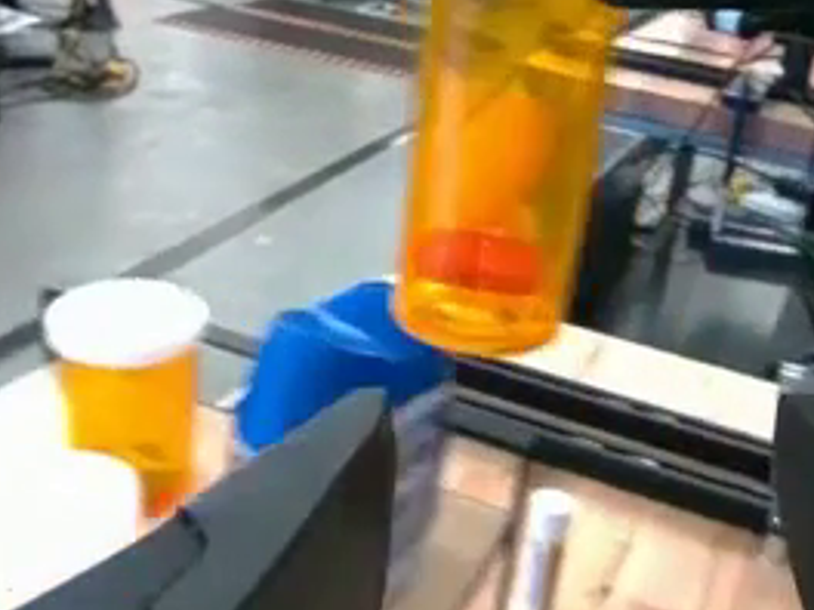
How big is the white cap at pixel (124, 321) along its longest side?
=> Somewhere around 0.048 metres.
